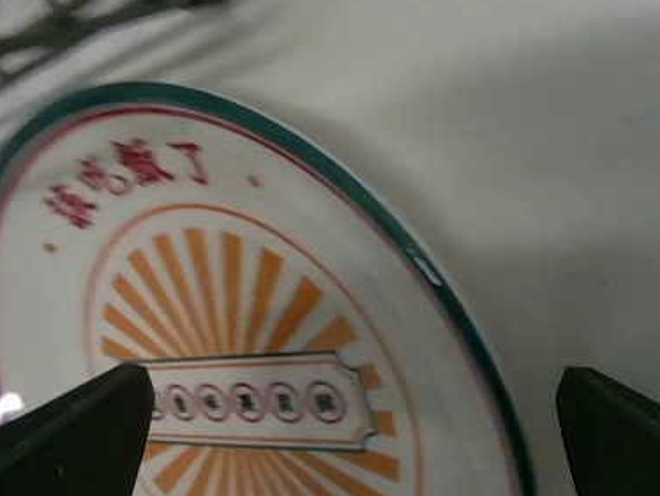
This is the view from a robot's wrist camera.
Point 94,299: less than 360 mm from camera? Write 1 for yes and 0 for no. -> 1
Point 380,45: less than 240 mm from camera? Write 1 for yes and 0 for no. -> 1
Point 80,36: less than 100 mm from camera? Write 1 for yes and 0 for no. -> 0
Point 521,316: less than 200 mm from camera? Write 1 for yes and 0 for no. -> 1
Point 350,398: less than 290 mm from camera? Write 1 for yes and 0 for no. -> 1
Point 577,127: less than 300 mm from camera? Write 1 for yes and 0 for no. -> 1
